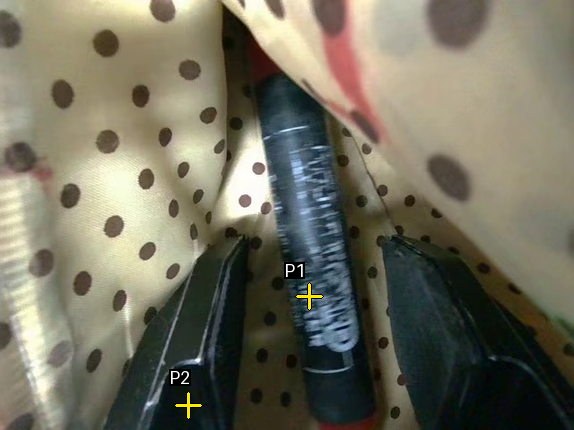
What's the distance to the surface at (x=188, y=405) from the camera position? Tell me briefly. Close to 0.061 metres.
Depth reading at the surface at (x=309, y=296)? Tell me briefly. The surface at (x=309, y=296) sits about 0.092 metres away.
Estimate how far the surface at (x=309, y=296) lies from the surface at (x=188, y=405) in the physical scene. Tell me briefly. Approximately 0.041 metres.
